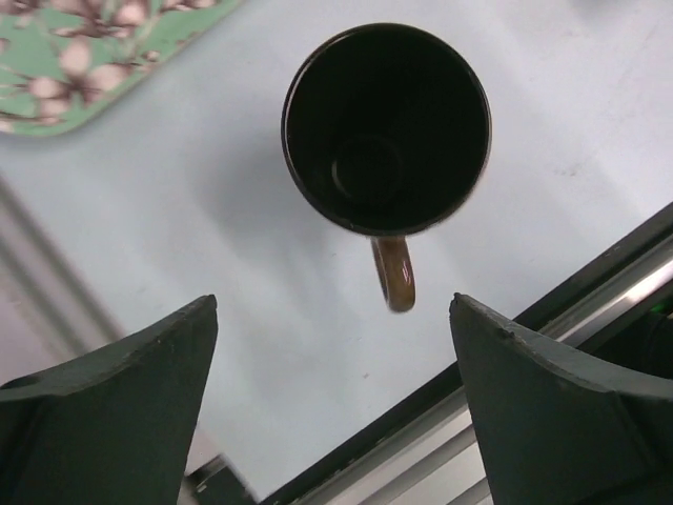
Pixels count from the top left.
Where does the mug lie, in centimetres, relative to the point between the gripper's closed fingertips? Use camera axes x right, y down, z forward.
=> (2.4, -7.9, 4.7)
